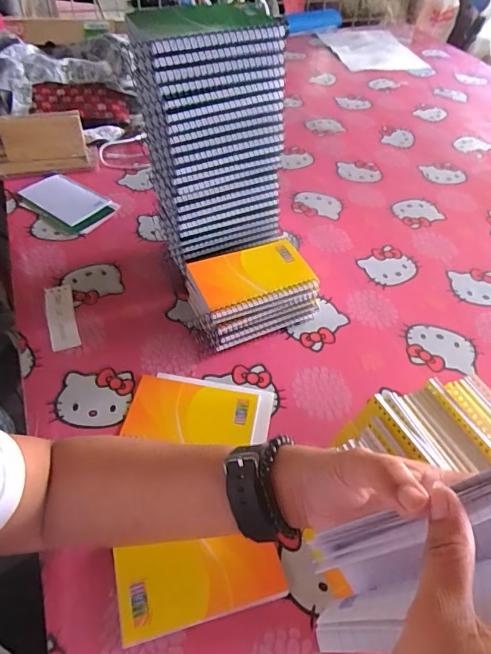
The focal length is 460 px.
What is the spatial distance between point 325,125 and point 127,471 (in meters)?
0.835

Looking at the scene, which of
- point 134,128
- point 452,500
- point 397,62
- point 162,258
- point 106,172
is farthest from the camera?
point 397,62

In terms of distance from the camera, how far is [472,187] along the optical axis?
31.38 inches

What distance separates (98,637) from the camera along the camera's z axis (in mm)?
349

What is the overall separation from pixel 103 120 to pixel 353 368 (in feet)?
2.197

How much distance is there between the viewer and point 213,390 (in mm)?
498

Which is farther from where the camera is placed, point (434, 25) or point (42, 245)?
point (434, 25)

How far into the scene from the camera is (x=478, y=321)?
581 millimetres

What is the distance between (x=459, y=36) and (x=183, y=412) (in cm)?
160.7

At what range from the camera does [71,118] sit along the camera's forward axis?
0.738m

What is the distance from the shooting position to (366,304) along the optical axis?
0.594 m

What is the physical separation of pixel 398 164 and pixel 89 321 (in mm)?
633

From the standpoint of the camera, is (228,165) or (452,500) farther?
(228,165)

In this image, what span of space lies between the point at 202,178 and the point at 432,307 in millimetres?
334

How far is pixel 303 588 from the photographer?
14.82 inches

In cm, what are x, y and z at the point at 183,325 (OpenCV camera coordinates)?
(-7.5, -0.2, 55.1)

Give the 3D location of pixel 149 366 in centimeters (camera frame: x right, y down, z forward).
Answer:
(-10.8, 4.5, 51.7)

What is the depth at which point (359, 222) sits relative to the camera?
717 millimetres

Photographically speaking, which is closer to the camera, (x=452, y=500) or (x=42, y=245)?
(x=452, y=500)

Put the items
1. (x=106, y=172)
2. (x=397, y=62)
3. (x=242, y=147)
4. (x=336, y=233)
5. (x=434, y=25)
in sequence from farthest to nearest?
(x=434, y=25) > (x=397, y=62) > (x=106, y=172) > (x=336, y=233) > (x=242, y=147)

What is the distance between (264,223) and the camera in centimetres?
57.9

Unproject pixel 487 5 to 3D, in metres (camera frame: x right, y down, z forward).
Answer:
(0.782, -1.042, 1.478)

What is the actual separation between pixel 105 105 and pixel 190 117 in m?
0.509
